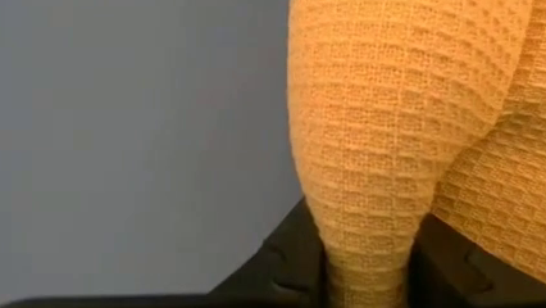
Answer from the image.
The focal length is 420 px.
Could you estimate how far the surface at x=454, y=141 is from the camera? A rough figure will do. Reply in plain English.
Answer:
The surface at x=454, y=141 has a depth from the camera of 3 inches.
Could you estimate how far the surface at x=374, y=112 is from the camera? A rough figure will do. Reply in plain English.
Answer:
The surface at x=374, y=112 has a depth from the camera of 3 inches.
Could you estimate how far the surface at x=55, y=272 is from the camera? A rough figure will do. Reply in plain English.
Answer:
The surface at x=55, y=272 has a depth from the camera of 7 inches.
Could you estimate how far the surface at x=486, y=4 is from the camera? A rough figure will do. Reply in plain English.
Answer:
The surface at x=486, y=4 has a depth from the camera of 3 inches.
Could you estimate how far the surface at x=17, y=154 is from the camera? A rough figure will do. Reply in plain English.
Answer:
The surface at x=17, y=154 has a depth from the camera of 7 inches.
